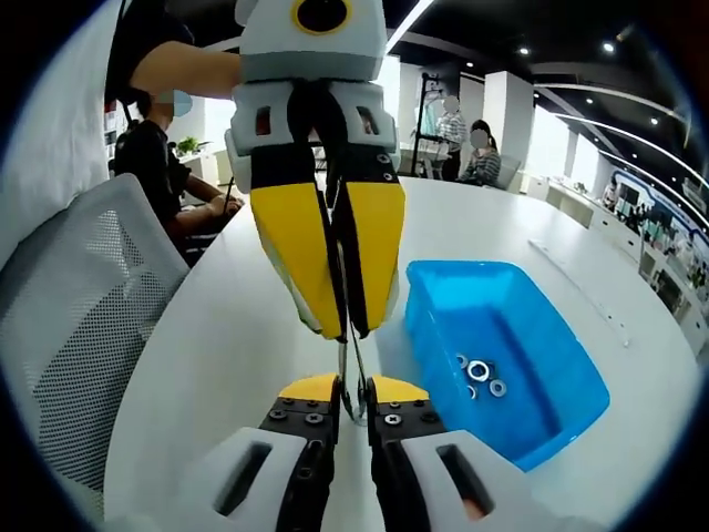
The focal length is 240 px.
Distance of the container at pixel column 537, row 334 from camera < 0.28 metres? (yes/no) Yes.
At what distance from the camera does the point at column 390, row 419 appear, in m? Approx. 0.07 metres.
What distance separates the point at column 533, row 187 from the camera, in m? Approx. 2.32 metres.
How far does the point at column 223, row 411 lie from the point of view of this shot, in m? Approx. 0.12 metres.
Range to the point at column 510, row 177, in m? Approx. 1.77 metres.
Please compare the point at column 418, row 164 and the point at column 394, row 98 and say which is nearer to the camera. The point at column 418, row 164.
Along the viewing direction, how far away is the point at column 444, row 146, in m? Approx. 1.94 metres.
